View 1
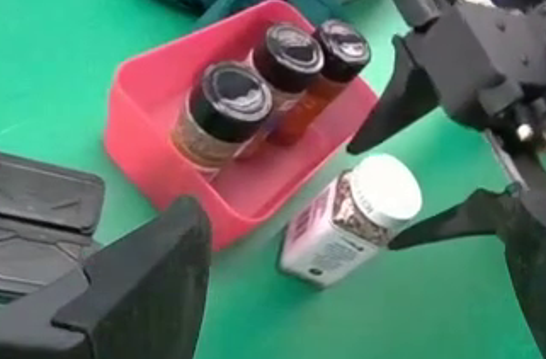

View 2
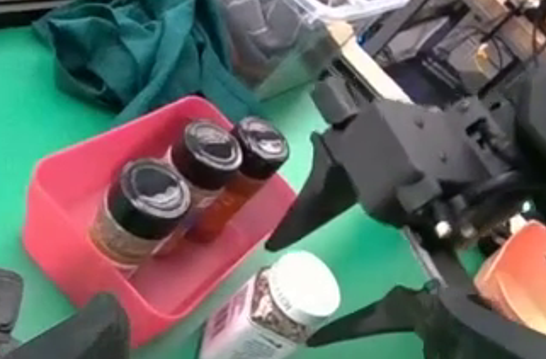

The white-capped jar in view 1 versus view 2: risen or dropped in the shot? risen
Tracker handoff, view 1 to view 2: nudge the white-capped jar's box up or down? down
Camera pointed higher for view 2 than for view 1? yes
